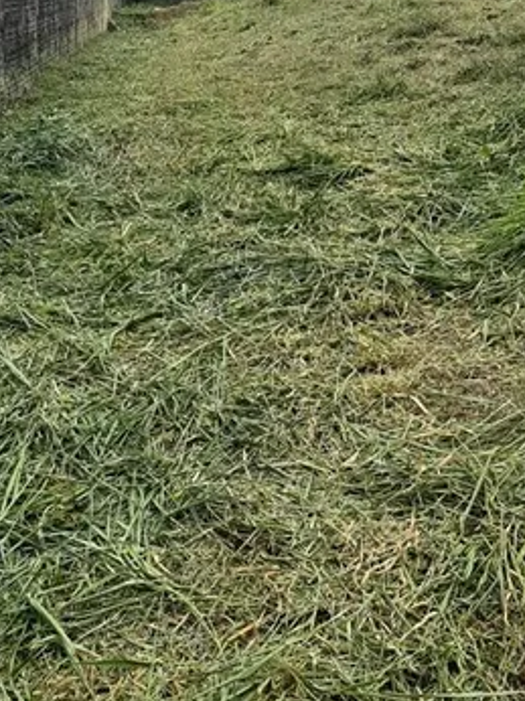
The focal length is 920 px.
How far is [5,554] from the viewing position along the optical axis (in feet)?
6.90

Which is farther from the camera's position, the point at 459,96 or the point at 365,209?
the point at 459,96

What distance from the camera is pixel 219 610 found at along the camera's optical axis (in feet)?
6.43

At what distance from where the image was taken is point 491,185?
418 centimetres

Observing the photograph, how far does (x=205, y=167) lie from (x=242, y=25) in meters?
9.38

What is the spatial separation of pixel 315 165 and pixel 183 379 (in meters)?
2.23

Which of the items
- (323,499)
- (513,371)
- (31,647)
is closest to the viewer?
(31,647)

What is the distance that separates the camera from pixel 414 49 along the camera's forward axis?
7.92 metres

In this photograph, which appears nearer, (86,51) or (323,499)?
(323,499)

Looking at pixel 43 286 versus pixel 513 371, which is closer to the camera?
pixel 513 371

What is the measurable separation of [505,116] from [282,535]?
11.7 ft

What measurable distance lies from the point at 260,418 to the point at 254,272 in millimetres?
1068

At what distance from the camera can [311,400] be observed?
2.72m

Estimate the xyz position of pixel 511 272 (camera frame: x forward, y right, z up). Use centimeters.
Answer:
(337, 90, 28)

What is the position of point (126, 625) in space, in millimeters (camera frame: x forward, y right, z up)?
(1941, -291, -589)

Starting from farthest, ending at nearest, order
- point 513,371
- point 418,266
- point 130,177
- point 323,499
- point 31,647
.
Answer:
point 130,177
point 418,266
point 513,371
point 323,499
point 31,647

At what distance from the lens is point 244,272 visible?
361 cm

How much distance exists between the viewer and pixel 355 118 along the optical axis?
5.86 meters

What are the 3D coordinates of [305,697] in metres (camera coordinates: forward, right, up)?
(1.72, 0.08, -0.66)

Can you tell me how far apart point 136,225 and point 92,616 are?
2.58m

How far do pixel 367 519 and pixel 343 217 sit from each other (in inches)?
81.8

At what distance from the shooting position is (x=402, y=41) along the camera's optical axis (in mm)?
8274

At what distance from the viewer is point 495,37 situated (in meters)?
7.45
